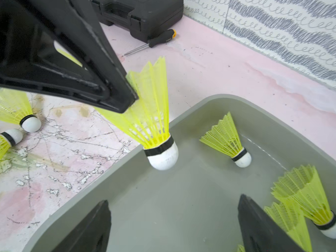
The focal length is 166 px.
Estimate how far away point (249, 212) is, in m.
0.084
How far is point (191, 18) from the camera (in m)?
0.602
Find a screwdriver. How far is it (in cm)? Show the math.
Position in the image: (156, 40)
Opposite edges: (130, 54), (175, 31)
Apparent size = √((175 - 130)² + (54 - 31)²) = 51 px
Real size ≈ 14.2 cm
Distance = focal length × real size / apparent size = 166 × 14.2 / 51 = 46.2 cm
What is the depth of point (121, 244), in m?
0.210
